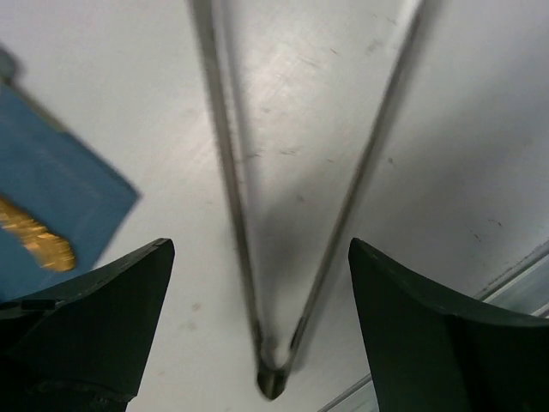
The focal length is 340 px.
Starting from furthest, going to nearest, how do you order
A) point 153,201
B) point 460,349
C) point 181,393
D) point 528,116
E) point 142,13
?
point 181,393 > point 153,201 > point 142,13 > point 528,116 > point 460,349

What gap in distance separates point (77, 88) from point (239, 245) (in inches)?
5.18

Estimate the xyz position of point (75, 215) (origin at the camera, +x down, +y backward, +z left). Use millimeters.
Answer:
(3, -216, 129)

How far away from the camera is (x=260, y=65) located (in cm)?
17.1

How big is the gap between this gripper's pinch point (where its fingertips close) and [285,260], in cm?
5.1

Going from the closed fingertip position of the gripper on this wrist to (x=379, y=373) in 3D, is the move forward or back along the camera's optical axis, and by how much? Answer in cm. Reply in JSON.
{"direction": "back", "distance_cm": 3.9}

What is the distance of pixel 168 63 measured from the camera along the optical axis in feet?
0.59

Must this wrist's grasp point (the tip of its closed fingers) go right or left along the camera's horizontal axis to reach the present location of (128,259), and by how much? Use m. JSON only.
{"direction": "left", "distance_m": 0.044}

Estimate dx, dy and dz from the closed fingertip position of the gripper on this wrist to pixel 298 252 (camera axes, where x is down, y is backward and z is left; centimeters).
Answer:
(0.7, -4.5, -2.0)

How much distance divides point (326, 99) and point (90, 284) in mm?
133

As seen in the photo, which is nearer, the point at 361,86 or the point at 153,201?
the point at 361,86

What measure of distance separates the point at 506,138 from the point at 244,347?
18.9cm

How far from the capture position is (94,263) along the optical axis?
224 millimetres

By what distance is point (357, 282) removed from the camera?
0.14 metres

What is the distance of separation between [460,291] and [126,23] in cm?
23.2

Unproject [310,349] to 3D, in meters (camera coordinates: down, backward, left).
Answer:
(0.087, -0.210, -0.023)

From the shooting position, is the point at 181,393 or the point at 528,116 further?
the point at 181,393

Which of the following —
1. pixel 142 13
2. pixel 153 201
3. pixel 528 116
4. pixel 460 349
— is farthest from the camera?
pixel 153 201

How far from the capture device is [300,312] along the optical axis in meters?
0.20

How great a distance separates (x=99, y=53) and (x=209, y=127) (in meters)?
0.07

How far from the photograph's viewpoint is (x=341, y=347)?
20.5cm

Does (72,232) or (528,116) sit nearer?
(528,116)

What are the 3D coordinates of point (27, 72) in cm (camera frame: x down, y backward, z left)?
(-8.2, -19.7, 14.7)

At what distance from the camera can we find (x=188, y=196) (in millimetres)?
199

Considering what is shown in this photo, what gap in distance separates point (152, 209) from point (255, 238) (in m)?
0.07

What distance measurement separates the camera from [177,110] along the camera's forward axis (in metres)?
0.19

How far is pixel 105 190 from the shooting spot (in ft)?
0.68
